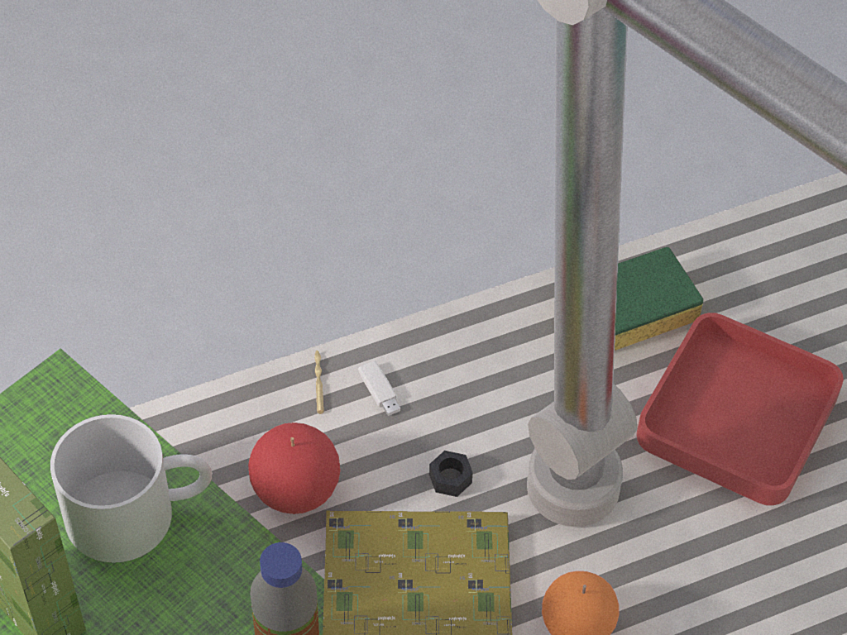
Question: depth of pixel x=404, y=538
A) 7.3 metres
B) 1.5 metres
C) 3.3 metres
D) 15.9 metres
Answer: B)

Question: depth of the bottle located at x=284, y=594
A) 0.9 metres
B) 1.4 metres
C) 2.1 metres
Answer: B)

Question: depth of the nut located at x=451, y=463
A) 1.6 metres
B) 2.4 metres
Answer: A)

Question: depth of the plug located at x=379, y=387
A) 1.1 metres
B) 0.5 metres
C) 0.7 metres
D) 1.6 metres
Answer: D)

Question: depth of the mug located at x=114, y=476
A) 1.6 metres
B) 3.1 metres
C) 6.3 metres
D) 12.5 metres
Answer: A)

